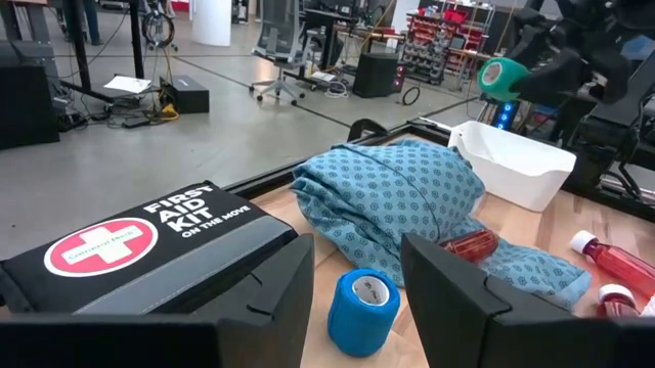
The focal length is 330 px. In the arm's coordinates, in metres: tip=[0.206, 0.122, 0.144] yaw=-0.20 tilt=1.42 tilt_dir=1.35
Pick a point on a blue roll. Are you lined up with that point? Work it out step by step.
Blue roll: pixel (364, 306)
Going straight down, the gripper lands: below the picture
Offset right in the picture ~ 0.032 m
Offset up in the picture ~ 0.080 m
Picture right, in the arm's axes = (cos(yaw), sin(yaw)) = (cos(-0.20), sin(-0.20)) = (0.980, -0.199)
Picture up, in the arm's axes = (-sin(yaw), cos(yaw)) = (0.199, 0.980)
Move = offset right * picture right + offset up * picture up = 0.032 * (0.980, -0.199) + 0.080 * (0.199, 0.980) = (0.047, 0.072) m
Target = tip + move = (0.206, 0.122) + (0.047, 0.072) = (0.253, 0.194) m
Distance to move = sqrt(0.047**2 + 0.072**2) = 0.086 m
Lined up (within 0.02 m)? 0.086 >= 0.02, so no
